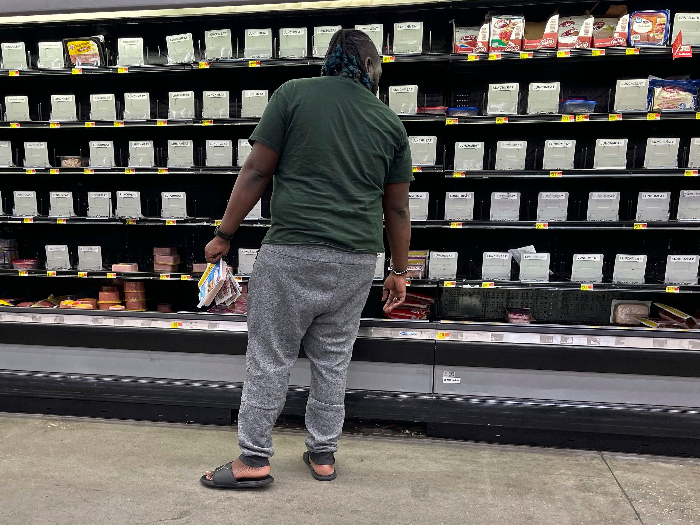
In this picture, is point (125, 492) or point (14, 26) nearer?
point (125, 492)

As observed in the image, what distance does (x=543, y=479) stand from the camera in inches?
82.0

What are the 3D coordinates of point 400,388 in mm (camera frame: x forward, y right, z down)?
(2576, 282, 705)

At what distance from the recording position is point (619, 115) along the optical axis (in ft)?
7.98

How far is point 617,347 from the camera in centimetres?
243

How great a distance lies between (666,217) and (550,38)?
116 cm

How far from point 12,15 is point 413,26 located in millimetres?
2383

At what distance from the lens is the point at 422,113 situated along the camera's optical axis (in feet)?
8.44

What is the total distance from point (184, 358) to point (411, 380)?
1.32 meters

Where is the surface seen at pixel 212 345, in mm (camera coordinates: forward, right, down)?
(2637, -790, 481)

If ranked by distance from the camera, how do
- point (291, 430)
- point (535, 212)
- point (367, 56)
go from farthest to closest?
point (535, 212) > point (291, 430) > point (367, 56)

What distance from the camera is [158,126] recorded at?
8.96 ft

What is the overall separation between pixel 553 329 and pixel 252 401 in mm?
1651

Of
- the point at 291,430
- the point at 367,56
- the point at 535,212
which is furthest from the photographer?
the point at 535,212

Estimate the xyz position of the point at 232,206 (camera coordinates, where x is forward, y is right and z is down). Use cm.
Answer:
(174, -45, -21)

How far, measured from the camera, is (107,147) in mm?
2837

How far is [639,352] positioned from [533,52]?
165cm

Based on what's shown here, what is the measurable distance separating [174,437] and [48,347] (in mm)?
1065

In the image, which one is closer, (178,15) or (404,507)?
(404,507)

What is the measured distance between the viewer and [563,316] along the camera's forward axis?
298 centimetres

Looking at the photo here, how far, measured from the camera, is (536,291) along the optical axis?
2976 mm

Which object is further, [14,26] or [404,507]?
[14,26]

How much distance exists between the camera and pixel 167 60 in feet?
10.0
